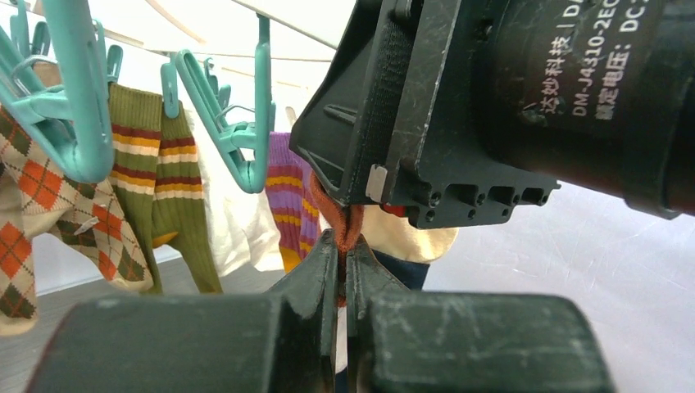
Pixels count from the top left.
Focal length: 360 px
what is distance between pixel (18, 250) and pixel (193, 201)
Report lengths in cm. -> 17.5 centimetres.
what is distance between pixel (196, 299) and pixel (139, 241)
Report lengths in cm. -> 44.1 centimetres.
what is distance between pixel (681, 290) and pixel (75, 234)
Report lengths in cm. -> 68.4 centimetres.
Give me the depth of pixel (18, 250). Report lengths in cm. -> 36.3 centimetres.
I want to know how far pixel (588, 112) is from the camera. Report lengths in cm. -> 6.3 centimetres.
Please tell me the depth of pixel (193, 201) as seen from the camera. Report lengths in cm. -> 43.9 centimetres.
